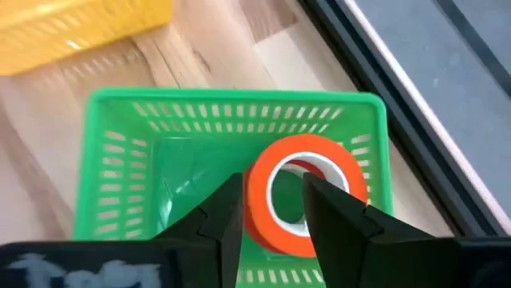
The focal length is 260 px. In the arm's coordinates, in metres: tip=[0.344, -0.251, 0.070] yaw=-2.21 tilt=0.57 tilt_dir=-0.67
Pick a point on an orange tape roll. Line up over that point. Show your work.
Orange tape roll: pixel (306, 166)
Going straight down, the gripper lands at: (275, 188)
Error right in the image ≈ 0.021 m
Error up in the image ≈ 0.014 m
Image right, in the arm's axes = (cos(yaw), sin(yaw)) = (cos(-2.21), sin(-2.21)) = (-0.597, -0.803)
Image up, in the arm's axes = (-sin(yaw), cos(yaw)) = (0.803, -0.597)
Move = error right * image right + error up * image up = 0.021 * (-0.597, -0.803) + 0.014 * (0.803, -0.597) = (-0.001, -0.025) m
Goal = tip + move = (0.344, -0.251) + (-0.001, -0.025) = (0.343, -0.276) m
Length of the move = sqrt((-0.001)^2 + (-0.025)^2) = 0.025 m
Lined up already (within 0.02 m)? 0.025 >= 0.02, so no
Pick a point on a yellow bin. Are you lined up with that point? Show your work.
Yellow bin: pixel (72, 23)
Going straight down, the gripper lands at: (275, 188)
Error right in the image ≈ -0.119 m
Error up in the image ≈ 0.097 m
Image right, in the arm's axes = (cos(yaw), sin(yaw)) = (cos(-2.21), sin(-2.21)) = (-0.597, -0.803)
Image up, in the arm's axes = (-sin(yaw), cos(yaw)) = (0.803, -0.597)
Move = error right * image right + error up * image up = -0.119 * (-0.597, -0.803) + 0.097 * (0.803, -0.597) = (0.149, 0.038) m
Goal = tip + move = (0.344, -0.251) + (0.149, 0.038) = (0.493, -0.213) m
Length of the move = sqrt(0.149^2 + 0.038^2) = 0.154 m
Lined up (within 0.02 m)? 0.154 >= 0.02, so no
